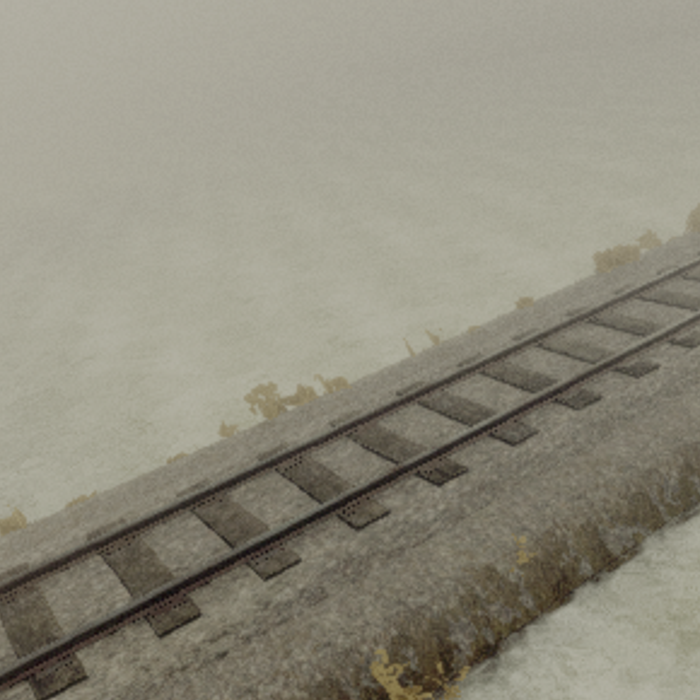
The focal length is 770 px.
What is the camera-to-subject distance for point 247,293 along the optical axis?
23.2m

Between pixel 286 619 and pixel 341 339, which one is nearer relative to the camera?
pixel 286 619

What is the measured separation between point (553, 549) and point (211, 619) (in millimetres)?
4245

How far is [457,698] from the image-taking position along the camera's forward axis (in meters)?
8.76

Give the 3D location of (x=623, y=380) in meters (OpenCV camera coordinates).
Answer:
(4.20, 0.43, 13.10)

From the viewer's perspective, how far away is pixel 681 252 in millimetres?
18659

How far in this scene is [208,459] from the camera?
1244 centimetres

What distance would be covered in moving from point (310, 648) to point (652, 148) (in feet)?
101

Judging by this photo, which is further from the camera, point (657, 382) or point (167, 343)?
point (167, 343)

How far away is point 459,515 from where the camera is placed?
10.5 meters

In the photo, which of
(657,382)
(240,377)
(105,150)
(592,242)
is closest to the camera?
(657,382)

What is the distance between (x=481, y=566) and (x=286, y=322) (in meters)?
12.0

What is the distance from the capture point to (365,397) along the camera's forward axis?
1377cm

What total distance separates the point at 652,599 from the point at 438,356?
599cm

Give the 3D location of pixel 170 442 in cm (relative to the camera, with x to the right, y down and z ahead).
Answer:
(-363, 182, 1505)

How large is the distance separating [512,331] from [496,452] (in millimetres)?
4413

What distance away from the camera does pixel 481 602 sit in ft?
30.8

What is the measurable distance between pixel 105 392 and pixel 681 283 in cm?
1249

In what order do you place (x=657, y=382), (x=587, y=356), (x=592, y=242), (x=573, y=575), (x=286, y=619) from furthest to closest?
(x=592, y=242) > (x=587, y=356) > (x=657, y=382) > (x=573, y=575) > (x=286, y=619)

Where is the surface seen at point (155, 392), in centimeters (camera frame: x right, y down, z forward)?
(-452, 95, 1726)

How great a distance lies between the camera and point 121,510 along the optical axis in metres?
11.1

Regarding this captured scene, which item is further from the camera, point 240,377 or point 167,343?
point 167,343
